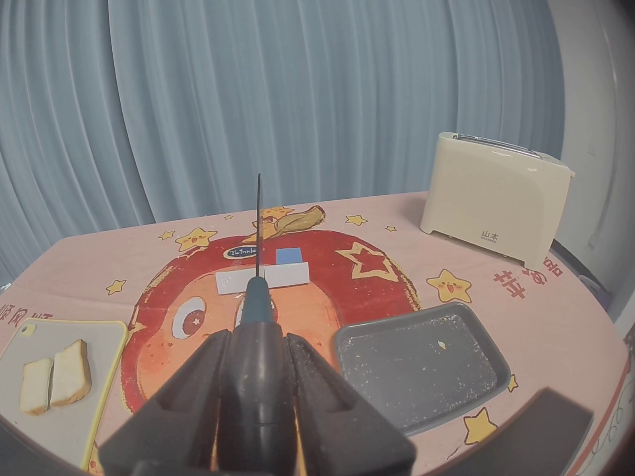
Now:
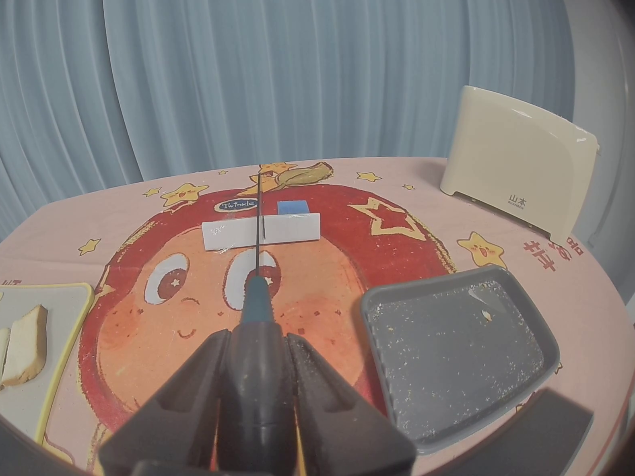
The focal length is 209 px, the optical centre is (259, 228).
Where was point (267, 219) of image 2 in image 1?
[267, 267]
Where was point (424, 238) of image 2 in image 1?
[396, 279]
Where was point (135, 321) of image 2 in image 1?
[167, 352]
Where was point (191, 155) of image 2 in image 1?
[197, 190]
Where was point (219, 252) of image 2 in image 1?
[229, 296]
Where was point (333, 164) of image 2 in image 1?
[326, 207]
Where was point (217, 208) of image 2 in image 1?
[226, 254]
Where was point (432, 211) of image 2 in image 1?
[408, 251]
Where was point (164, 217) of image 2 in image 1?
[180, 262]
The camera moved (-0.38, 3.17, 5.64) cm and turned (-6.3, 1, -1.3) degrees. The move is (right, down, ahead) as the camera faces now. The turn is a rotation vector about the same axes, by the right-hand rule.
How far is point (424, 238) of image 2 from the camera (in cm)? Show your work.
Same point in image 1: (396, 279)
Lens distortion: too large to triangulate
Depth: about 18.2 cm
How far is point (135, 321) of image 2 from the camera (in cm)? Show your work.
Same point in image 1: (167, 352)
Lens distortion: too large to triangulate
Depth: about 14.5 cm
